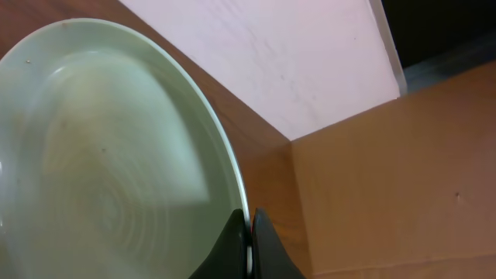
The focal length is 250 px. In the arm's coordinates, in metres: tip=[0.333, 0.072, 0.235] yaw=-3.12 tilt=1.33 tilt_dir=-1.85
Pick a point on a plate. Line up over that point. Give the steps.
Plate: at (101, 155)
Spot straight below the gripper: (144, 265)
Gap right in the image ≈ -0.043 m
Gap up in the image ≈ 0.042 m
Image right, in the arm's axes = (cos(yaw), sin(yaw)) = (cos(-3.12), sin(-3.12)) = (-1.000, -0.022)
Image up, in the arm's axes = (-sin(yaw), cos(yaw)) = (0.022, -1.000)
Move = gap right * image right + gap up * image up = -0.043 * (-1.000, -0.022) + 0.042 * (0.022, -1.000) = (0.044, -0.041) m
New position = tip + move = (0.333, 0.072) + (0.044, -0.041) = (0.377, 0.031) m
Length of the move = sqrt(0.044^2 + (-0.041)^2) = 0.060 m
Lined up to begin with (within 0.02 m)? 0.060 >= 0.02, so no
